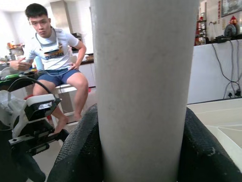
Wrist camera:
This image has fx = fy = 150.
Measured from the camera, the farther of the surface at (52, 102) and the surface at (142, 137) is the surface at (52, 102).
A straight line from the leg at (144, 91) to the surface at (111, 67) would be 0.5 inches long.
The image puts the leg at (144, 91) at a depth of 2.0 inches.
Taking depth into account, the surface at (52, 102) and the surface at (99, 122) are 9.9 inches apart.
